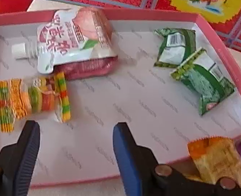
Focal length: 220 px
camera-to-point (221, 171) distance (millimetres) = 154
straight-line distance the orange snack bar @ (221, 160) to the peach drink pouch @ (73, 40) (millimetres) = 167
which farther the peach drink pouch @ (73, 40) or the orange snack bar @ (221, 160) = peach drink pouch
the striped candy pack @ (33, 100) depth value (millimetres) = 165
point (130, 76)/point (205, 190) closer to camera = point (205, 190)
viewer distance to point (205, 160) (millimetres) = 156
